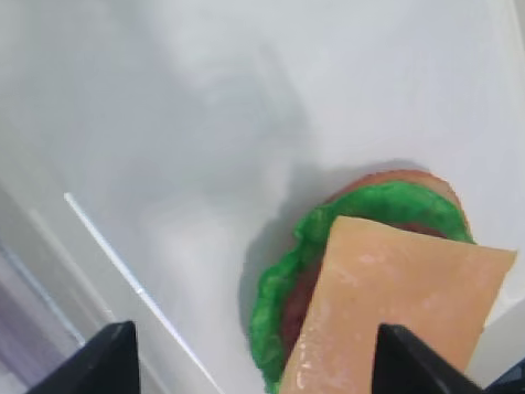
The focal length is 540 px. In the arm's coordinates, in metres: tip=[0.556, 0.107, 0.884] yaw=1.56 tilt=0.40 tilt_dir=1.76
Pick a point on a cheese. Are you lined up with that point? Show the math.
Cheese: at (435, 286)
Spot straight below the gripper: (152, 218)
Gap right in the image ~ 0.099 m
Gap up in the image ~ -0.024 m
Image right, in the arm's axes = (cos(yaw), sin(yaw)) = (cos(1.56), sin(1.56)) = (0.011, 1.000)
Image up, in the arm's axes = (-sin(yaw), cos(yaw)) = (-1.000, 0.011)
Move = gap right * image right + gap up * image up = 0.099 * (0.011, 1.000) + (-0.024) * (-1.000, 0.011) = (0.025, 0.099) m
Goal = tip + move = (0.556, 0.107) + (0.025, 0.099) = (0.581, 0.206) m
Distance to move = sqrt(0.025**2 + 0.099**2) = 0.102 m
Lined up (within 0.02 m)? 0.102 >= 0.02, so no
